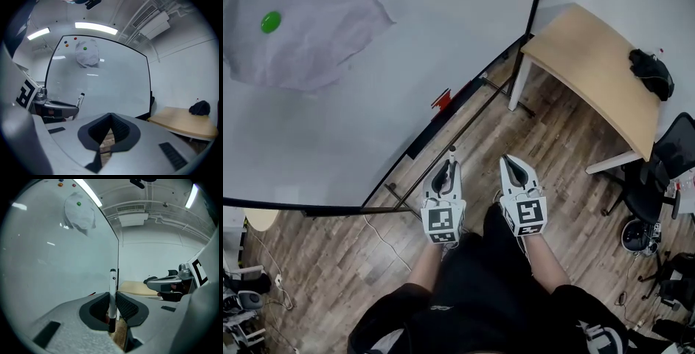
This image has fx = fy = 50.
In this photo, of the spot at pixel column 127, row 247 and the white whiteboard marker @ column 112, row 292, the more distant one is the spot at pixel column 127, row 247.
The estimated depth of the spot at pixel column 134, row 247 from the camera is 1752 mm.
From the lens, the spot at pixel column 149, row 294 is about 659 mm away.
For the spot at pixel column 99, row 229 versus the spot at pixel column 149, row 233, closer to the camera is the spot at pixel column 99, row 229.
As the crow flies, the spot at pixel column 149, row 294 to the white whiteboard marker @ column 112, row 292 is 925 mm.
